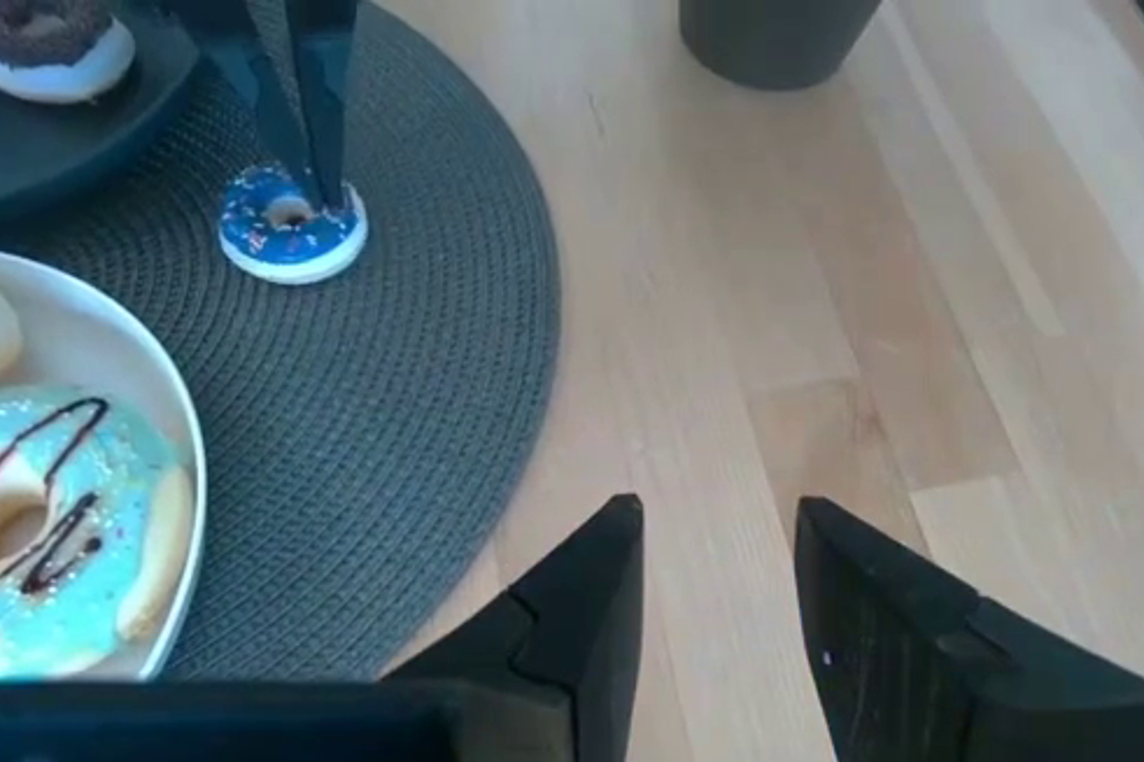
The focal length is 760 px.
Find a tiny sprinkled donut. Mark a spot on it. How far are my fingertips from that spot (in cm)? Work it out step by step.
Where the fingertips would meet: pixel (727, 548), depth ≈ 10.9 cm
Tiny sprinkled donut: pixel (290, 243), depth ≈ 25.9 cm
Forward = object depth - fingertip depth = 25.9 - 10.9 = 15.0 cm
Right of the fingertips ≈ -13.6 cm
Down from the fingertips ≈ -7.9 cm
Distance = √(forward² + right² + down²) = √(15.0² + (-13.6)² + (-7.9)²) = 21.7 cm
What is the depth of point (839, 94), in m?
0.349
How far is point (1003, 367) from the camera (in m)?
0.289
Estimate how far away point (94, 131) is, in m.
0.279
